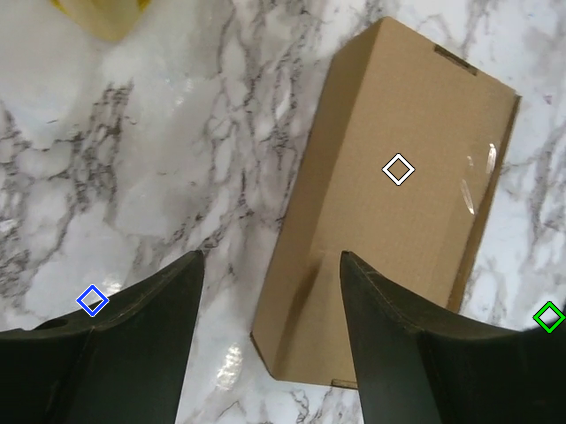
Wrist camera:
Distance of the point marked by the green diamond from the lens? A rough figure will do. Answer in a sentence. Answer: The camera sees the point marked by the green diamond at a depth of 0.30 meters.
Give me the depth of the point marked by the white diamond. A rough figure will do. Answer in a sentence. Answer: The range from the camera to the point marked by the white diamond is 0.17 meters.
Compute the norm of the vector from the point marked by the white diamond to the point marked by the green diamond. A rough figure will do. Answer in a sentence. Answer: From the point marked by the white diamond to the point marked by the green diamond it is 0.24 meters.
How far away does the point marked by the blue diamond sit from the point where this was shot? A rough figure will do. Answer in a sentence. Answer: In this image, the depth of the point marked by the blue diamond is roughly 0.18 meters.
